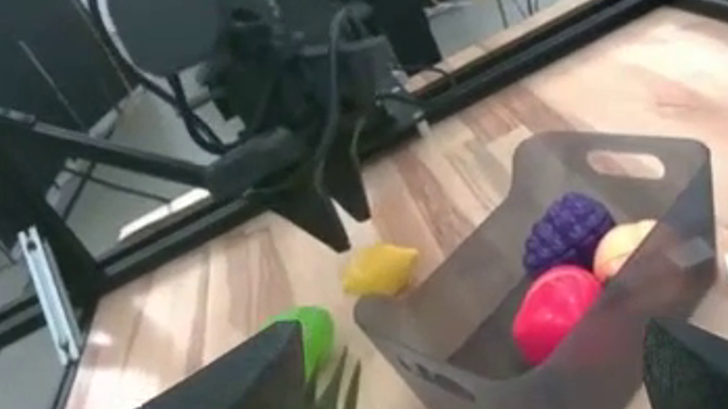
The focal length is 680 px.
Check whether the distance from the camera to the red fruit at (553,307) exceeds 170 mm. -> yes
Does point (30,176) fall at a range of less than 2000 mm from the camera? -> yes
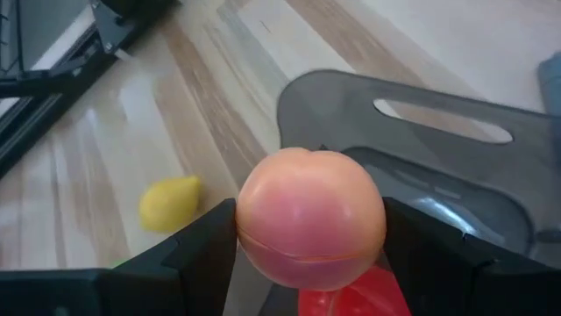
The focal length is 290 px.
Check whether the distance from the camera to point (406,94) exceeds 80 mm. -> yes
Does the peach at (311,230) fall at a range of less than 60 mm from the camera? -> no
